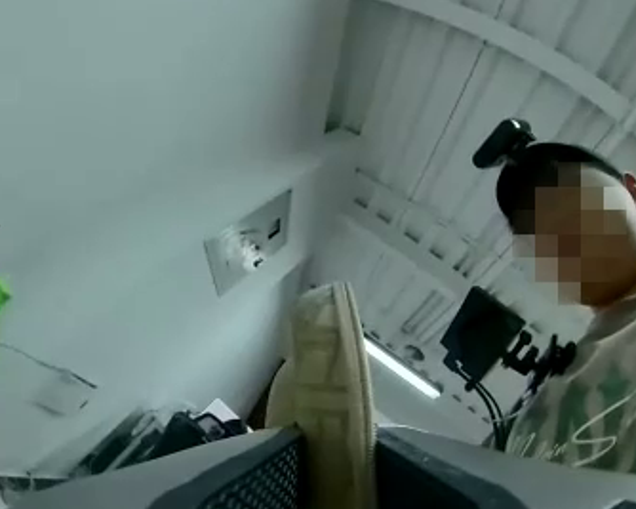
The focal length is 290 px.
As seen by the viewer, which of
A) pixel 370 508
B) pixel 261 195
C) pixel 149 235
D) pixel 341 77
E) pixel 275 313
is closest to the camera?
pixel 370 508

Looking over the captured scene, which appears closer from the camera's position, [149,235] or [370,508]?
[370,508]

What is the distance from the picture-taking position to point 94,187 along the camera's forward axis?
901mm

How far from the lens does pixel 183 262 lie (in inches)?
48.00

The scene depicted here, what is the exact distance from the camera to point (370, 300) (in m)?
2.997

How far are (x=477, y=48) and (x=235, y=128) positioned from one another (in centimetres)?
127.5

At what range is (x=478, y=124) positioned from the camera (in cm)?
143.9

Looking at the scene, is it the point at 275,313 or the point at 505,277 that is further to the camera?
the point at 275,313

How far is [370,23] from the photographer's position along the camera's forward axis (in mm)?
1467

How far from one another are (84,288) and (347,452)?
4.111 feet

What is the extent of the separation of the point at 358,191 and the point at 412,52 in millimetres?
1084

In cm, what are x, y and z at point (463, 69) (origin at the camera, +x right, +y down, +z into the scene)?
(75.7, -100.4, 132.3)

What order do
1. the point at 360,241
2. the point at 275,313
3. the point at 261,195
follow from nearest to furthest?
the point at 261,195, the point at 360,241, the point at 275,313

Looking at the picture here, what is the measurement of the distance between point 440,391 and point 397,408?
164.0cm

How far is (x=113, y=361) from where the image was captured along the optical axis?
1127 mm

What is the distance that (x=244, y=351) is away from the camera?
121.80 inches

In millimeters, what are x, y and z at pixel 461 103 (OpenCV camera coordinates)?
(788, -859, 1439)

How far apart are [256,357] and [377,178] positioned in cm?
268.8

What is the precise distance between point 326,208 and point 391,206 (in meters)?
0.496

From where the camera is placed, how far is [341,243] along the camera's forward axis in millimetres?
2779

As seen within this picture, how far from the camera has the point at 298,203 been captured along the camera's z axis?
1757 millimetres

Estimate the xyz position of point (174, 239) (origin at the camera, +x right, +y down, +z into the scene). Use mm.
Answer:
(-611, -74, 1167)

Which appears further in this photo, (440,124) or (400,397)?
(400,397)
